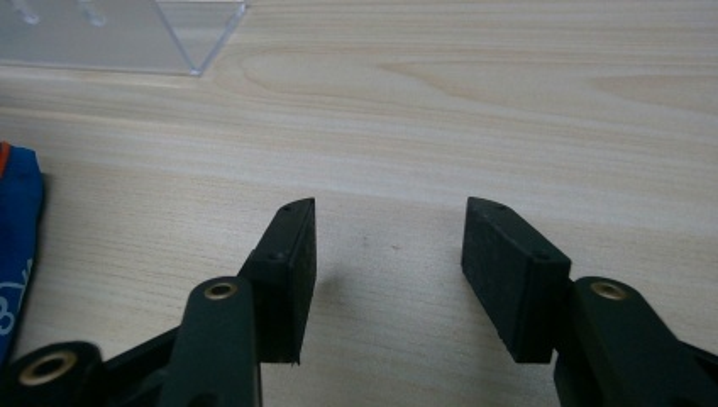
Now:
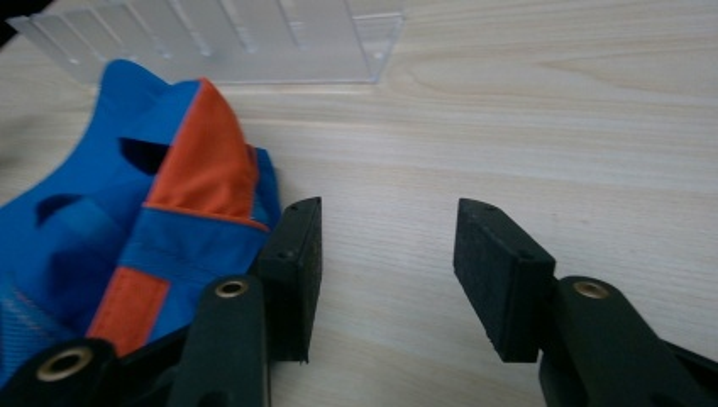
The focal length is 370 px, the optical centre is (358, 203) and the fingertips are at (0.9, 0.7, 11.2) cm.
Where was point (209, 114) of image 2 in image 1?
out of view
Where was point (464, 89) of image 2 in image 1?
[295, 88]
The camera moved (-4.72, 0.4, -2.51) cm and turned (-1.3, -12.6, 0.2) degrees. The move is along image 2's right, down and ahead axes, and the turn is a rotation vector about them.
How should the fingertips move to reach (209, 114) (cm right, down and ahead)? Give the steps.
Same point in image 1: out of view, so can't triangulate
Depth by eye ≈ 14.2 cm
Right of the camera = (x - centre x) · depth / focal length = (209 - 358) · 14.2 / 370 = -5.7 cm
Down from the camera = (y - centre y) · depth / focal length = (114 - 203) · 14.2 / 370 = -3.4 cm
Offset = (right, down, depth) - fingertips = (-5.7, -3.4, 14.2) - (0.9, 0.7, 11.2) = (-6.6, -4.1, 3.0) cm
Between the fingers? no
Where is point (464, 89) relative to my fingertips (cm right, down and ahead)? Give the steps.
Same point in image 1: (295, 88)
Lens distortion: small
Without the rotation = (295, 88) rotated by (1.3, 12.6, -0.2) degrees = (376, 80)
Disparity in x = 376 - 464 = -88 px
Pixels from centre = 376 - 358 = 18 px
Depth = (focal length · move right - pixels from centre · move ahead) / disparity = (370 · (-4.72) - 18 · (-2.51)) / (-88) = (-1746.4 - (-45.18)) / (-88) = -1701.22 / (-88) = 19.3 cm
Right of the camera = (x - centre x) · depth / focal length = (464 - 358) · 19.3 / 370 = 5.5 cm
Down from the camera = (y - centre y) · depth / focal length = (89 - 203) · 19.3 / 370 = -5.9 cm
Offset = (right, down, depth) - fingertips = (5.5, -5.9, 19.3) - (0.9, 0.7, 11.2) = (4.6, -6.6, 8.1) cm
Between the fingers? no
